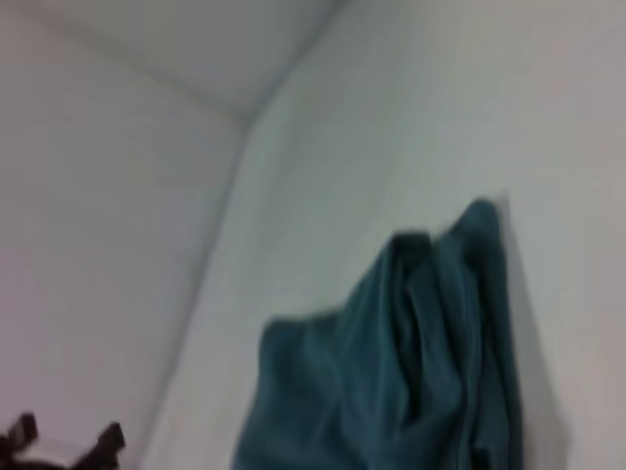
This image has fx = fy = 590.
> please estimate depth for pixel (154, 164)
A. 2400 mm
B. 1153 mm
B
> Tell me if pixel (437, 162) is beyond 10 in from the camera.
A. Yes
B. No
A
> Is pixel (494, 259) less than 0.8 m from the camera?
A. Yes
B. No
A
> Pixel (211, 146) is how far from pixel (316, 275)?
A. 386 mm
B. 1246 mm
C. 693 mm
C
